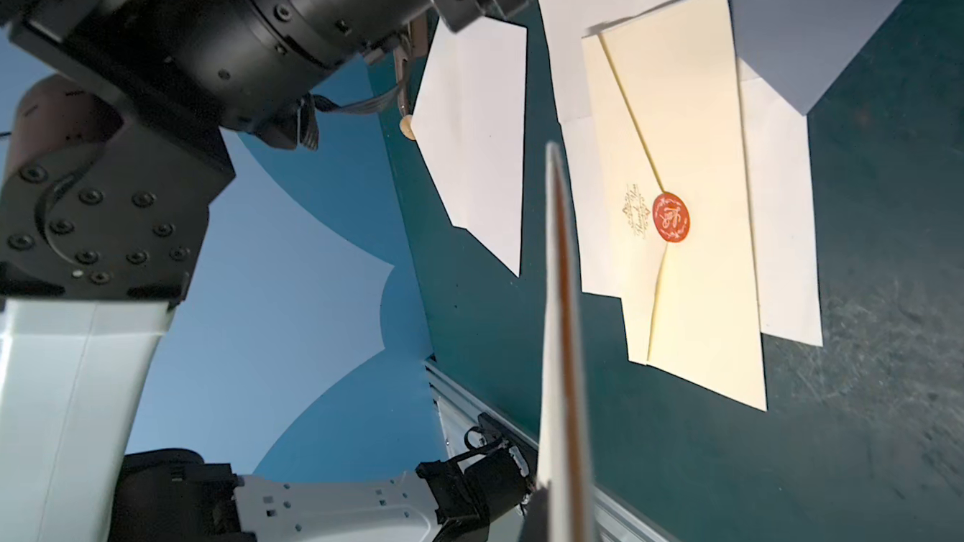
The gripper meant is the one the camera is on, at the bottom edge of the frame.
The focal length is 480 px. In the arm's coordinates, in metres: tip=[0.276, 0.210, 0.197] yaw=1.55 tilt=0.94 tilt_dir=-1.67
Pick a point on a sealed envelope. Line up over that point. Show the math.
Sealed envelope: pixel (679, 143)
Spot straight below the gripper: (926, 266)
Error right in the image ≈ -0.128 m
Error up in the image ≈ 0.025 m
Image right, in the arm's axes = (cos(yaw), sin(yaw)) = (cos(1.55), sin(1.55)) = (0.021, 1.000)
Image up, in the arm's axes = (-sin(yaw), cos(yaw)) = (-1.000, 0.021)
Move = error right × image right + error up × image up = -0.128 × (0.021, 1.000) + 0.025 × (-1.000, 0.021) = (-0.028, -0.127) m
Goal = tip + move = (0.276, 0.210) + (-0.028, -0.127) = (0.248, 0.083) m
Length of the move = √((-0.028)² + (-0.127)²) = 0.130 m
Lined up to begin with (within 0.02 m)? 0.130 ≥ 0.02, so no
